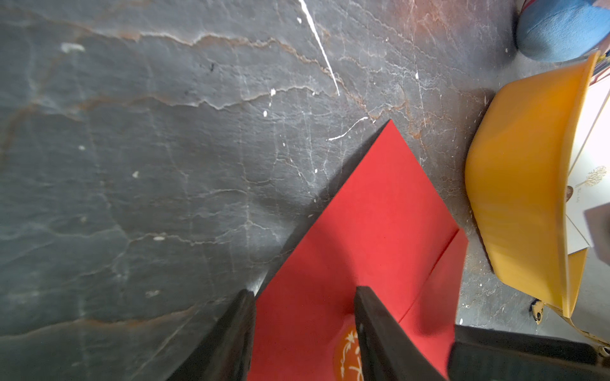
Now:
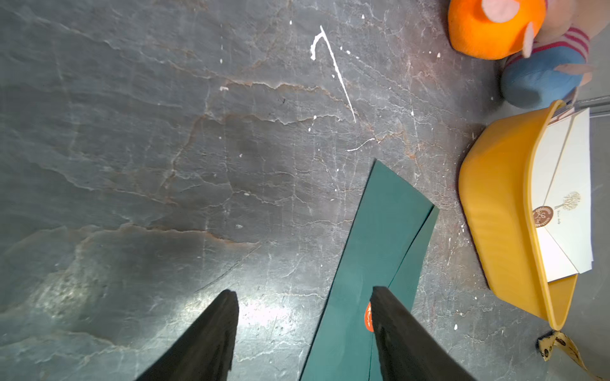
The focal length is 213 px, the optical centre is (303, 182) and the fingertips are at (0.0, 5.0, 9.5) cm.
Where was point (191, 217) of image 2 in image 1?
[42, 304]
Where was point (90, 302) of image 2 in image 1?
out of view
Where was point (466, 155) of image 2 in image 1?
[478, 128]
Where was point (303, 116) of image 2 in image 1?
[252, 91]
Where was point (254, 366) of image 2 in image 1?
out of view
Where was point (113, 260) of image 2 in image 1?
out of view
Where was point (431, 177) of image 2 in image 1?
[439, 160]
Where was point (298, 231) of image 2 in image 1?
[260, 272]
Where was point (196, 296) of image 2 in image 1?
out of view
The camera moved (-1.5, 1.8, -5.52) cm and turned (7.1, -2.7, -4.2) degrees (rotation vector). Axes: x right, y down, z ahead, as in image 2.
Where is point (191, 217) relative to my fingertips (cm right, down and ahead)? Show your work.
Same point in image 1: (42, 304)
Lens distortion: small
With the camera's turn undone = (42, 304) rotated by (-7.1, 2.7, 4.2) degrees = (39, 313)
Parallax in x = 39 - 191 = -152 px
Pixels from centre = 39 - 303 = -264 px
Depth = (focal length * move right - pixels from centre * move ahead) / parallax = (213 * (-1.5) - (-264) * (-5.52)) / (-152) = (-319.5 - 1457.28) / (-152) = -1776.78 / (-152) = 11.7 cm
Right of the camera = (x - centre x) * depth / focal length = (191 - 303) * 11.7 / 213 = -6.2 cm
Down from the camera = (y - centre y) * depth / focal length = (217 - 182) * 11.7 / 213 = 1.9 cm
From the fingertips = (right, down, depth) - fingertips = (-6.2, 1.9, 11.7) - (0.0, 5.0, 9.5) = (-6.2, -3.1, 2.2) cm
Between the fingers? no
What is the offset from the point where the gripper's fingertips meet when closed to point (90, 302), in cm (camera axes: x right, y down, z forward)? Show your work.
Same point in image 1: out of view, so can't triangulate
Depth by eye ~ 9.8 cm
Right of the camera ~ -9.8 cm
Down from the camera ~ 5.2 cm
From the fingertips = (right, down, depth) - fingertips = (-9.8, 5.2, 9.8) - (0.0, 5.0, 9.5) = (-9.8, 0.2, 0.3) cm
Between the fingers? no
